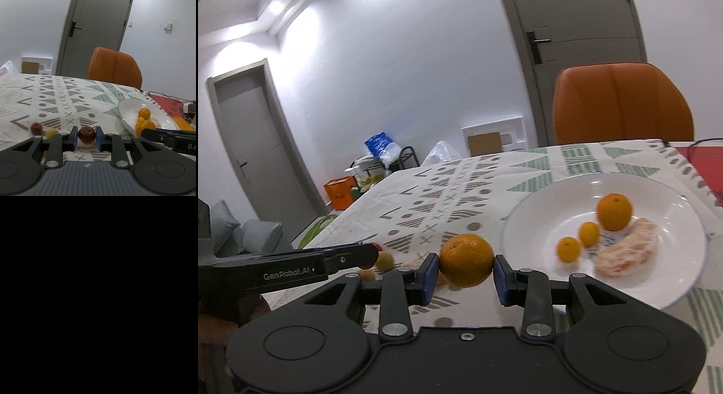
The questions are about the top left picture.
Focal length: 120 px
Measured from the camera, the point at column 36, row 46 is 134.1cm away.
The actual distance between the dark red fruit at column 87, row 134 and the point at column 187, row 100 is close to 99.9cm.
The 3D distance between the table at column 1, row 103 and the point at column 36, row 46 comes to 142.9cm.
